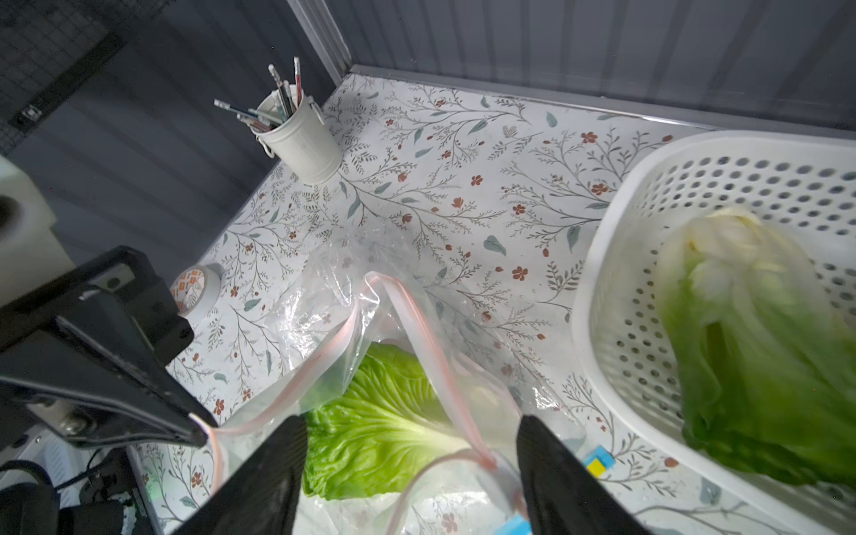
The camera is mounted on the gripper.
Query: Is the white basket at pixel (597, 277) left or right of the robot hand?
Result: From what I can see, right.
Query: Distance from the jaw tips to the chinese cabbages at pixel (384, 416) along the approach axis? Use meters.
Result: It's 0.091 meters.
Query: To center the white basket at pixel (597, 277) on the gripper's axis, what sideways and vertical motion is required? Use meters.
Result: It's 0.140 meters right and 0.026 meters down.
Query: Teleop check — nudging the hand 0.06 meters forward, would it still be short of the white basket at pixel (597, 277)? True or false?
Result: True.
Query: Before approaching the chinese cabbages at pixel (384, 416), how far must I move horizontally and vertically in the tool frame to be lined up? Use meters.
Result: You'd move 0.024 meters left and 0.110 meters down.
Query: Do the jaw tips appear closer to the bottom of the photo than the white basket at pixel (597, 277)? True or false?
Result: True.
